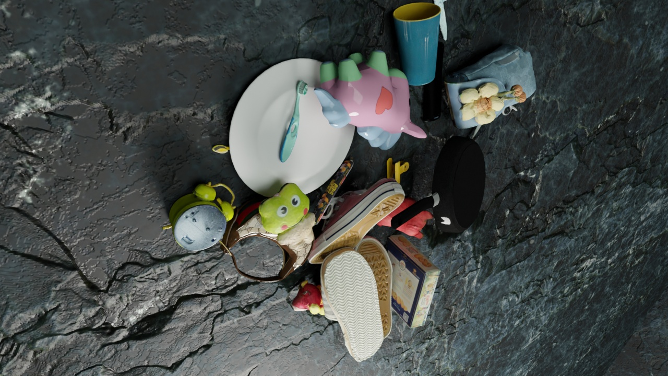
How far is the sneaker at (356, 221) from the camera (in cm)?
90.5
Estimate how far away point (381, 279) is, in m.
0.999
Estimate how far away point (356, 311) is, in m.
0.927
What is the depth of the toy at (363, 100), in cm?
79.0
